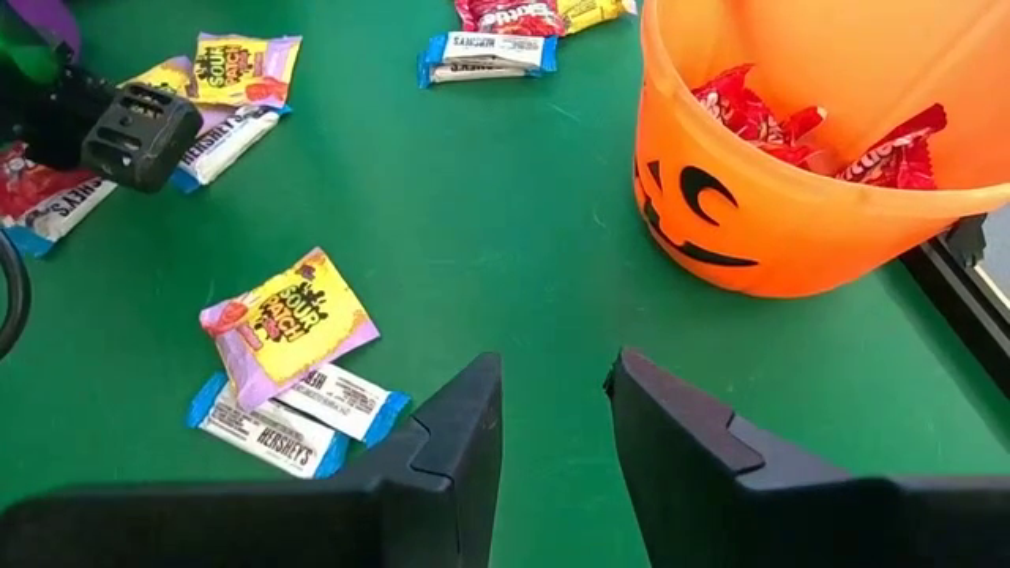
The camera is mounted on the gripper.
- 3D distance between the yellow packet located at [243, 65] and the red candy packet located at [895, 164] (centimetres): 44
- the yellow packet located at [243, 65] width, estimated (centimetres): 7
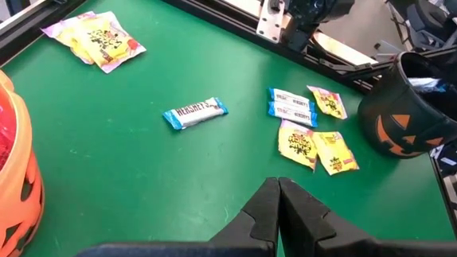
- 3D distance between the yellow packet located at [296, 146] and the orange bucket located at [21, 189] (centimetres): 33
- the black bucket located at [411, 122] width, estimated (centimetres): 14
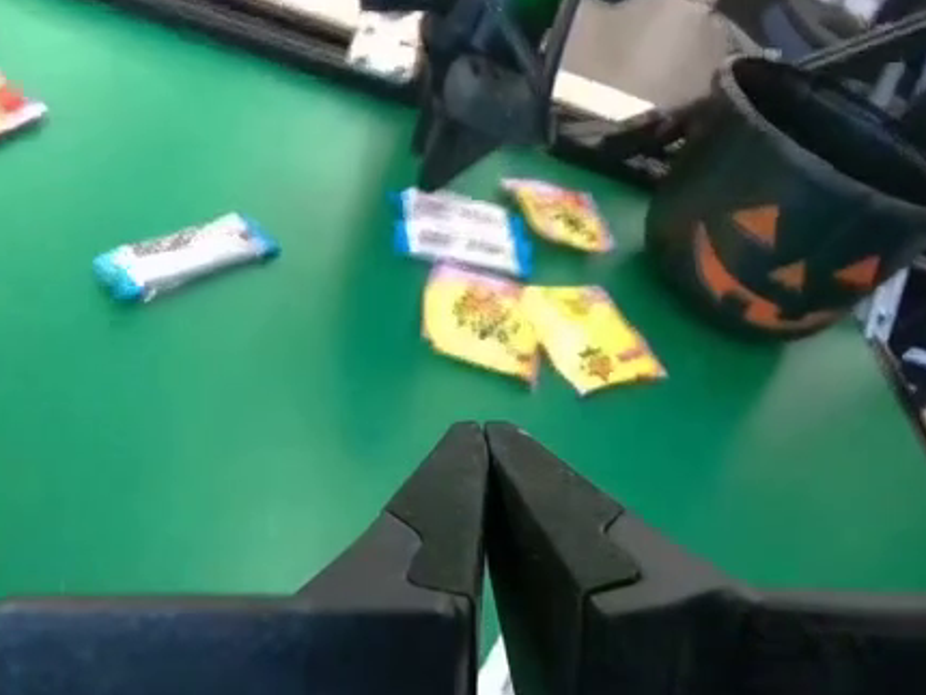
- 3D distance between the yellow packet located at [479, 330] and the black bucket located at [804, 203] (centimetres): 19
